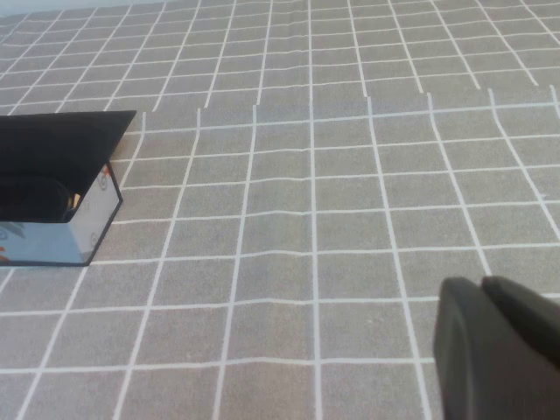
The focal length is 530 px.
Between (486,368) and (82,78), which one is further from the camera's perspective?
(82,78)

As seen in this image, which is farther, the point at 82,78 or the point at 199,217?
the point at 82,78

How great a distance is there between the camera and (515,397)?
0.070m

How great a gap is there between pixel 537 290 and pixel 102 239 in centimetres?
28.0

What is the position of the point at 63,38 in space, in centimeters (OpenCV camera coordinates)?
(-27.3, -23.2, 68.1)

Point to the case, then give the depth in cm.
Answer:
(60,157), 37.2 cm

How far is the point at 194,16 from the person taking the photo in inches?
27.60

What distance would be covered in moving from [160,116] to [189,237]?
0.590ft

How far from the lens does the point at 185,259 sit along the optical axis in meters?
0.347

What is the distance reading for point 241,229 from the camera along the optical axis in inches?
14.37

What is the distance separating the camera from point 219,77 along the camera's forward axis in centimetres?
55.4

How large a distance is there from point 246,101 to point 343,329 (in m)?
0.285

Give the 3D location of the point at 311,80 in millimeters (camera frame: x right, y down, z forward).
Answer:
(33, -141, 532)

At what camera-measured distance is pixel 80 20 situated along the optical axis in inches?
28.86

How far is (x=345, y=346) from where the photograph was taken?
0.285 m

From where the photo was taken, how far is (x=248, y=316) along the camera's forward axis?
306 millimetres

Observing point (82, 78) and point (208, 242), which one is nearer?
point (208, 242)
